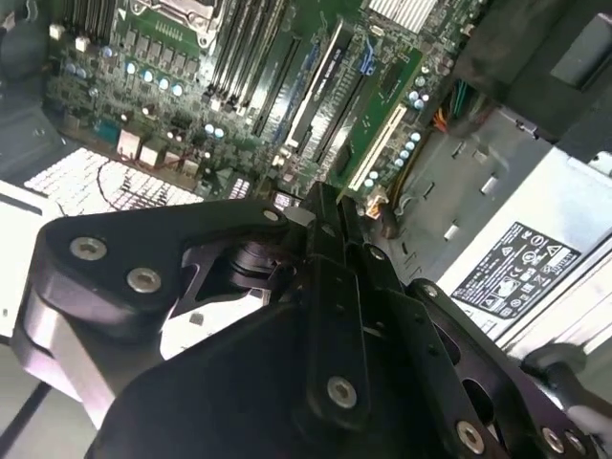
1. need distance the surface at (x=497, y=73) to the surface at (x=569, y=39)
4.2 centimeters
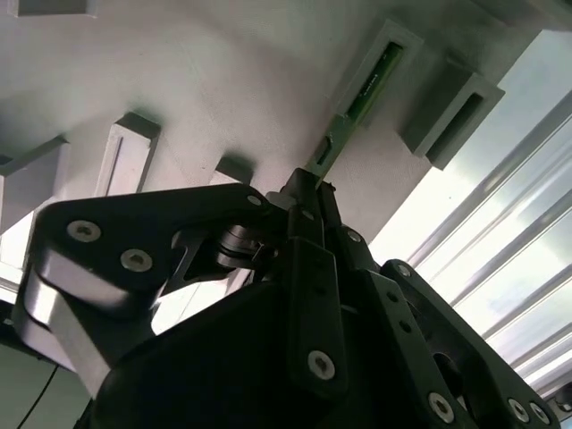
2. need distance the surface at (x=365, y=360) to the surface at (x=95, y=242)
6.5 centimeters
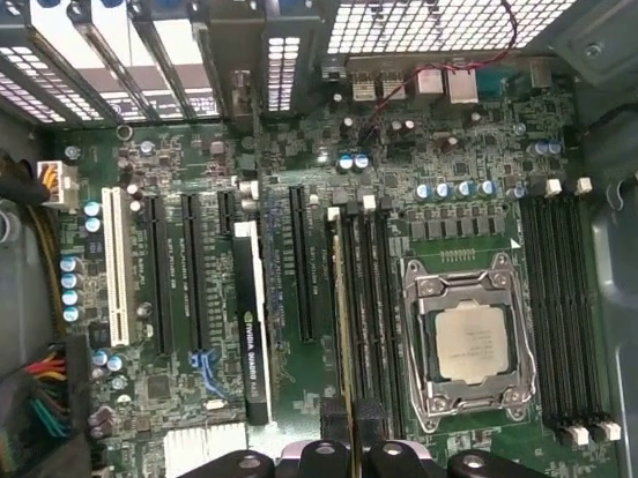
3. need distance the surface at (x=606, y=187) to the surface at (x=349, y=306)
17.4 centimeters
